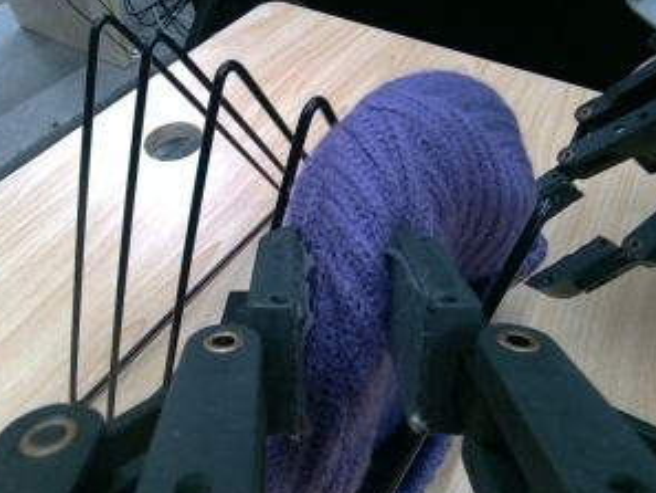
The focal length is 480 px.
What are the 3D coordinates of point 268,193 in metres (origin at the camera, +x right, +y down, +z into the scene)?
(-0.044, -0.039, 0.349)

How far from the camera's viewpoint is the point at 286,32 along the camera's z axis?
493mm

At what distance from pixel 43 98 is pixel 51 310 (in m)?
1.362

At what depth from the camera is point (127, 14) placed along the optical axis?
1.613 meters

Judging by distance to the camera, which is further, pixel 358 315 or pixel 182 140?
pixel 182 140

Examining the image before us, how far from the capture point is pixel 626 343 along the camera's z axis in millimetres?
284

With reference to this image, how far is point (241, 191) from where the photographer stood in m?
0.351

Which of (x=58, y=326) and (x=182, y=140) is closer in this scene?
(x=58, y=326)

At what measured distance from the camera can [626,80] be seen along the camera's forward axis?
22.1cm

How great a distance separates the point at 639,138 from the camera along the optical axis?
8.48 inches

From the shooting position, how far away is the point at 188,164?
36.7 centimetres

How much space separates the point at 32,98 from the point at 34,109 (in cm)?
6.4

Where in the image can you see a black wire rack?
(155, 173)

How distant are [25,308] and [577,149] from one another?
0.321m

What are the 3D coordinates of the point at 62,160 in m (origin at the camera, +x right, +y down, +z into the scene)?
(-0.214, -0.070, 0.369)

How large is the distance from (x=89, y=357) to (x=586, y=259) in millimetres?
261

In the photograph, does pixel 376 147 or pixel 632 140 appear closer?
pixel 376 147

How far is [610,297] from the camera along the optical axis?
0.990 ft
